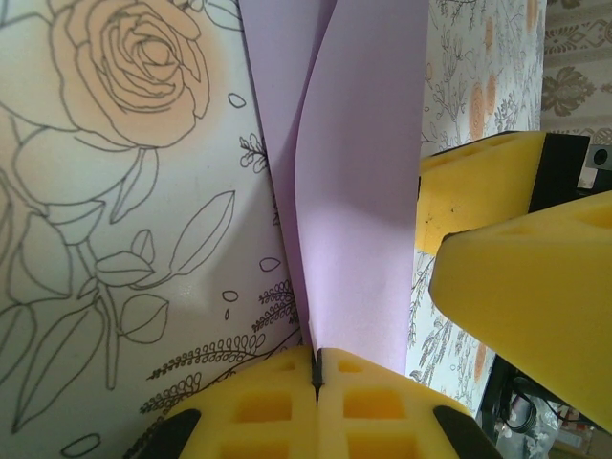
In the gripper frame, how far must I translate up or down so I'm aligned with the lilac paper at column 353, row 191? up: 3.7 cm
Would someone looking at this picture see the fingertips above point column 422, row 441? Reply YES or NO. YES
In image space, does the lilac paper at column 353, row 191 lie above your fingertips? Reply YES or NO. YES
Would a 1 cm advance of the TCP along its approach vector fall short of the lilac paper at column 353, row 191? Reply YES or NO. YES
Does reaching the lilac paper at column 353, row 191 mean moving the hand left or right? right
